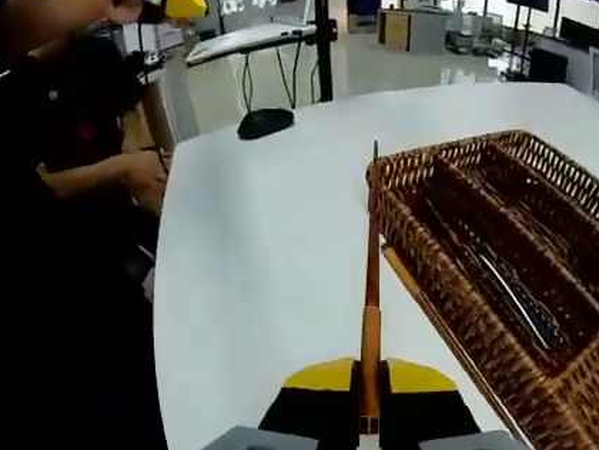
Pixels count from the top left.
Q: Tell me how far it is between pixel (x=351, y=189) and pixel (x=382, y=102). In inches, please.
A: Roughly 11.7 in.
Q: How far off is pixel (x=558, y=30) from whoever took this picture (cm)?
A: Roughly 260.6 cm.
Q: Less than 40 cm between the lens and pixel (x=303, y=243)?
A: Yes.
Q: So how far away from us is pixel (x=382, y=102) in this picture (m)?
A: Roughly 0.544 m.
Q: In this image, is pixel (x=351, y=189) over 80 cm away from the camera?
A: No.
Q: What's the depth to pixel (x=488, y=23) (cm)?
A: Roughly 368.9 cm.
